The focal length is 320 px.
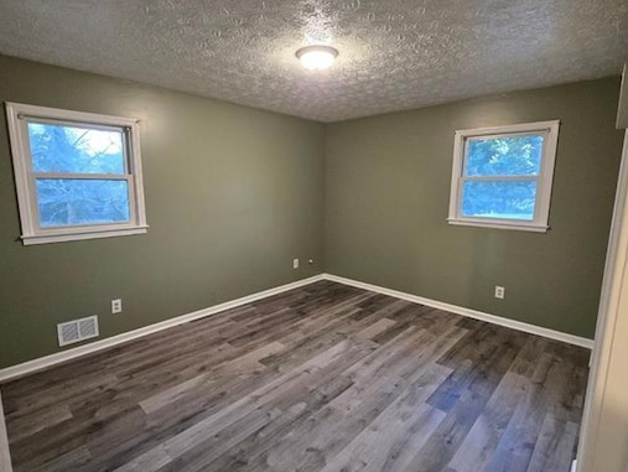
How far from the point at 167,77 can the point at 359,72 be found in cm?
160

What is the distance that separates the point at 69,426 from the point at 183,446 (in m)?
0.75

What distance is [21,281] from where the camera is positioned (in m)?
2.32

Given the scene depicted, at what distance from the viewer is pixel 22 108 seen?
2.21 m

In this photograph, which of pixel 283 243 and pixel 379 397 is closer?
pixel 379 397

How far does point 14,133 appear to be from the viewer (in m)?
2.19

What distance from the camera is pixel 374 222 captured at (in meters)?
4.31

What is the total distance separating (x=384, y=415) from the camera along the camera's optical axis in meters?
2.05

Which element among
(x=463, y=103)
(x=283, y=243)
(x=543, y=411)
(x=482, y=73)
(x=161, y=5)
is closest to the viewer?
(x=161, y=5)

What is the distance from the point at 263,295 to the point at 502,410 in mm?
2724

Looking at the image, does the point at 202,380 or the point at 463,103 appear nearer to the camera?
the point at 202,380

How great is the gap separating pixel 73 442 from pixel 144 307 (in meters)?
1.37

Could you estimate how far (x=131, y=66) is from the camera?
238 centimetres

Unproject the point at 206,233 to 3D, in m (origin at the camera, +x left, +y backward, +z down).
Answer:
(1.18, -3.44, -0.03)

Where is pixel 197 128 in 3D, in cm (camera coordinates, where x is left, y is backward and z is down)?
(120, -323, -110)

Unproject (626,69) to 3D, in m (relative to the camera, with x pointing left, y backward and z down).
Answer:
(-1.21, -1.31, -0.64)

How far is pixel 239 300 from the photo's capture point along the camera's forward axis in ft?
12.6

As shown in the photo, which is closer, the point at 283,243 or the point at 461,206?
the point at 461,206

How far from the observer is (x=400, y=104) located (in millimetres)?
3594

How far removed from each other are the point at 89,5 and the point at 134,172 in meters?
1.47

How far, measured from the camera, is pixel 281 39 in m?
1.99

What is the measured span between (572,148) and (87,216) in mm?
4224

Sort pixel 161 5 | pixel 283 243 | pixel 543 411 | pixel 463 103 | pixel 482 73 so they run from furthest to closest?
pixel 283 243
pixel 463 103
pixel 482 73
pixel 543 411
pixel 161 5
